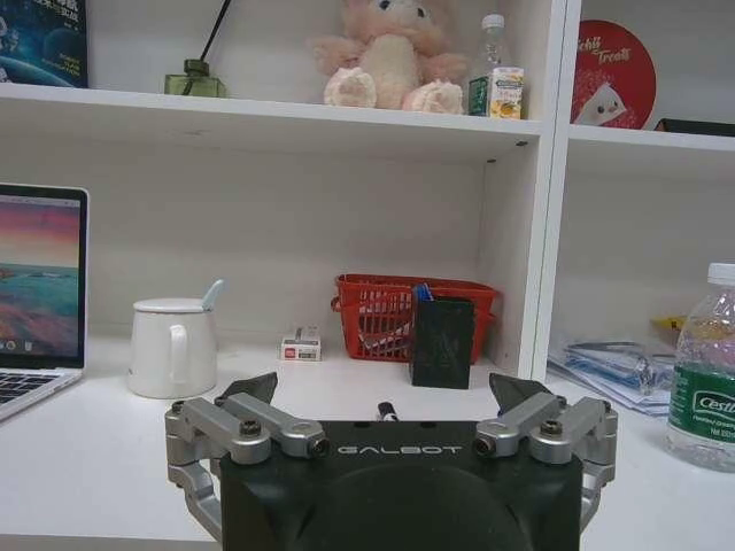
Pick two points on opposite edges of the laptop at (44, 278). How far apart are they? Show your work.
Real size ≈ 22.3 cm
Endpoints: (44, 187), (44, 397)
Size in the image = 397 - 187 = 210 px
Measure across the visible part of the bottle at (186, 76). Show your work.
Real size ≈ 8.1 cm
Endpoints: (166, 75), (217, 78)
Size in the image = sqrt((217 - 166)^2 + (78 - 75)^2) = 51 px
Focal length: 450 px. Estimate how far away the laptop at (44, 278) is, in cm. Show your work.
Distance from the camera = focal length * real size / size in the image = 450 * 22.3 / 210 = 47.8 cm
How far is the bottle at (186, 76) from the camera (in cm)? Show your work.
Distance from the camera = focal length * real size / size in the image = 450 * 8.1 / 51 = 71.5 cm
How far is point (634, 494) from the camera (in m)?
0.33
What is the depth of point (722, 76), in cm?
78.3
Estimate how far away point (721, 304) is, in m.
0.38
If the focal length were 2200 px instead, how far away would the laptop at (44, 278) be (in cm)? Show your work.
Distance from the camera = focal length * real size / size in the image = 2200 * 22.3 / 210 = 233.6 cm
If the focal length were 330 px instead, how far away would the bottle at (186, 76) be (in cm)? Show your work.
Distance from the camera = focal length * real size / size in the image = 330 * 8.1 / 51 = 52.4 cm
